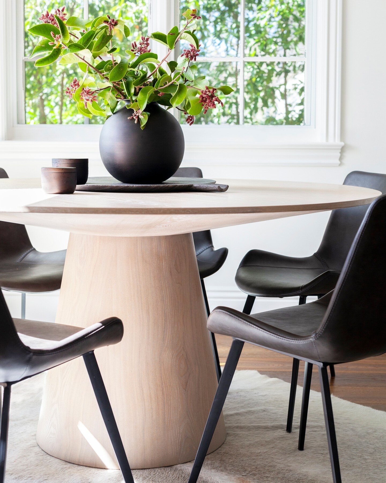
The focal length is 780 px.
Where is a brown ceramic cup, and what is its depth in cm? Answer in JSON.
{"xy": [74, 164], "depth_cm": 232.3}
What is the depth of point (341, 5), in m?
3.54
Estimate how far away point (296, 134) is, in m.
3.73
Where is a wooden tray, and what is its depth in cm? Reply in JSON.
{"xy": [151, 188], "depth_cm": 221.0}
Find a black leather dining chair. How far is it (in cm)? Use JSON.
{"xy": [205, 257], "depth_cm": 295.8}
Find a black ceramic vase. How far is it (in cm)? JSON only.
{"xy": [142, 146], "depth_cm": 228.4}
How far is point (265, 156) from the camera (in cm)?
363.2
